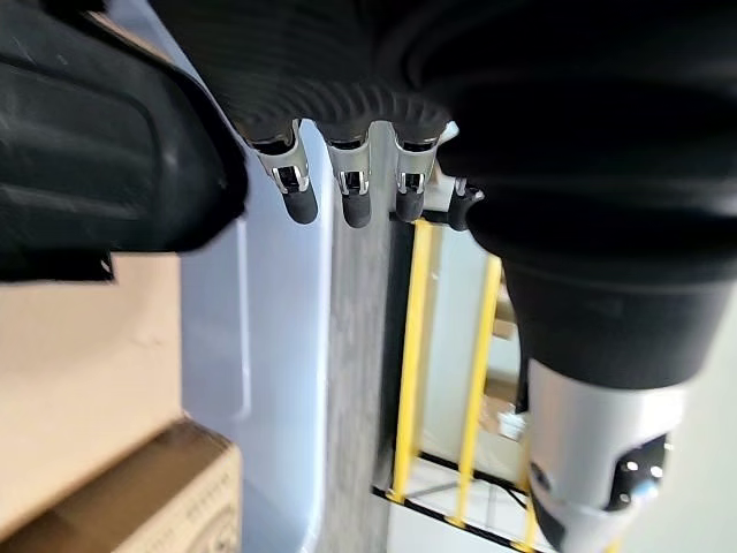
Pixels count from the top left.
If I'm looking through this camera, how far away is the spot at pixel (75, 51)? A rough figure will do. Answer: roughly 17 cm
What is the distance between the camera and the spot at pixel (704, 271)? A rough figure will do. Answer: roughly 5 cm
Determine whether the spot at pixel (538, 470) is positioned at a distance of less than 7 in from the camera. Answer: yes
